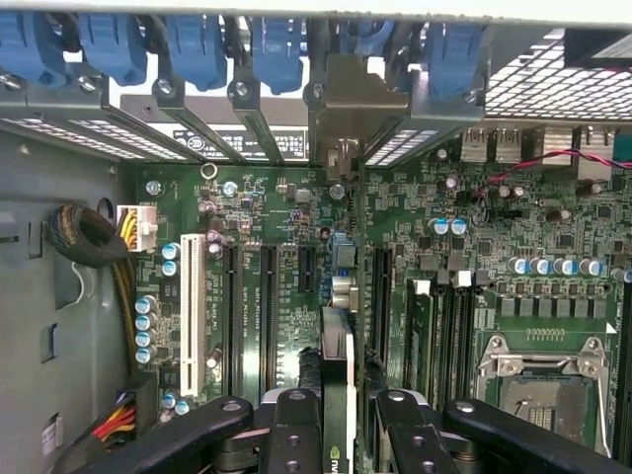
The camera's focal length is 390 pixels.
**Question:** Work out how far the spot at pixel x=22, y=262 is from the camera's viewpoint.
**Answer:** 141 millimetres

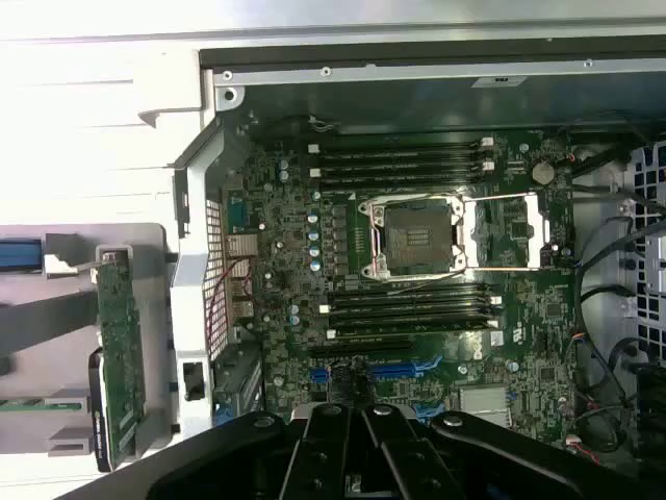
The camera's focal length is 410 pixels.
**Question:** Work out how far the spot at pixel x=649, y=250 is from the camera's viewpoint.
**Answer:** 295 millimetres

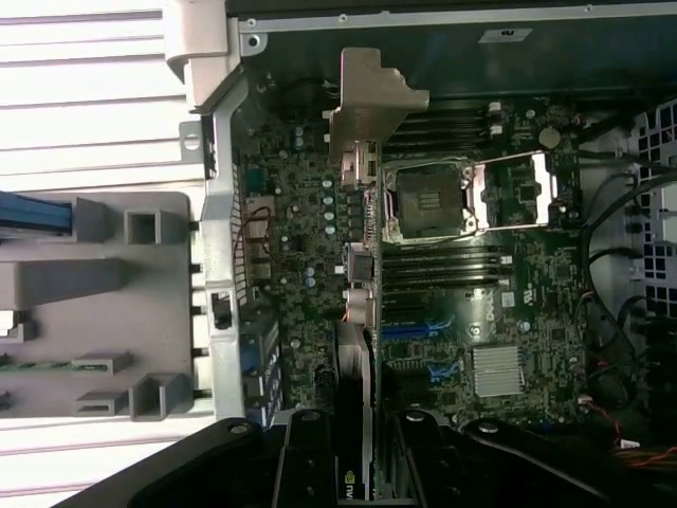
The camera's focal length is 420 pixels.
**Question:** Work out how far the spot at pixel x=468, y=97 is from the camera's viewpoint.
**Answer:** 371 millimetres

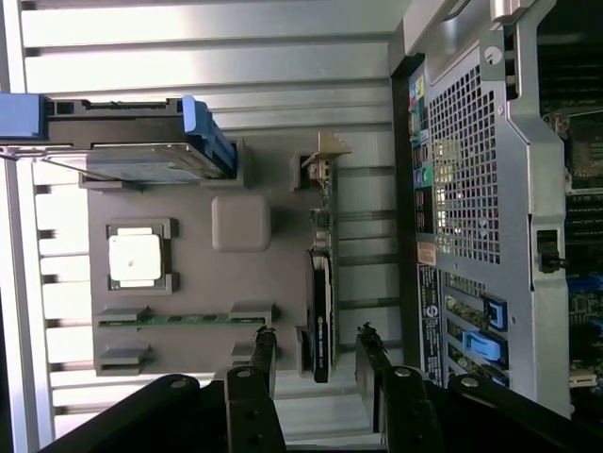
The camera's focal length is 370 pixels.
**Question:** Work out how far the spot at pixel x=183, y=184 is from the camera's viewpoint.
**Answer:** 323 millimetres

